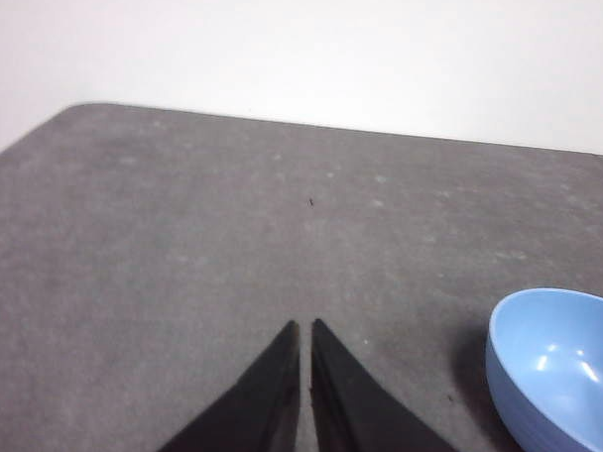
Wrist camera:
> I'd like to know how much farther pixel [423, 314] is than pixel [33, 394] from where the camera is.
3.9 in
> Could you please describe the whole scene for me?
A mostly empty, dark grey-brown surface with small pale specks stretches towards a plain white background. A shiny light blue bowl sits at the lower right, partly cut off by the edge of the photo. Two blurry dark gripper fingers reach in from the bottom centre.
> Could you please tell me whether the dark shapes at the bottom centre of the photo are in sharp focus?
No, they look soft and blurred.
> Work out how far the bowl @ [556, 370] is from pixel [171, 430].
9.5 in
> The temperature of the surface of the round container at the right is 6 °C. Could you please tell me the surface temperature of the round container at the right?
6 °C
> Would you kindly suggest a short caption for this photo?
Blue bowl on a dark surface
